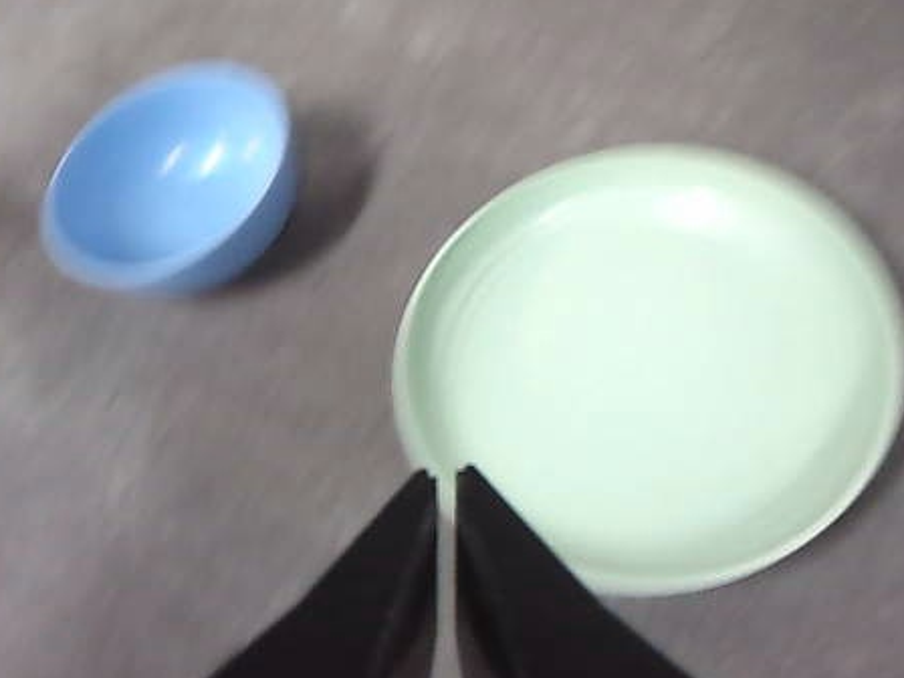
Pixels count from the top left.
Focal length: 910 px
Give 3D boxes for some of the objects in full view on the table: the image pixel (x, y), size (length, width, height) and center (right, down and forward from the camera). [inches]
- blue bowl: [182, 180]; [5.4, 5.2, 2.2]; [-5.5, -3.0, 18.9] in

